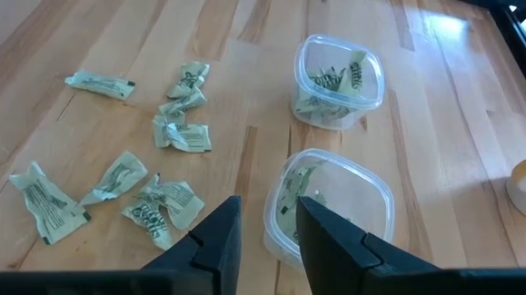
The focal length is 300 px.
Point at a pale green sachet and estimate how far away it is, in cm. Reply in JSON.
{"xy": [116, 87], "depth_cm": 27.8}
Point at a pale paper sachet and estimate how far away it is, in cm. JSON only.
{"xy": [62, 216], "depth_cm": 21.6}
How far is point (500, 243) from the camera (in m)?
0.28
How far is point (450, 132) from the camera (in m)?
0.35
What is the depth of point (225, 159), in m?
0.27
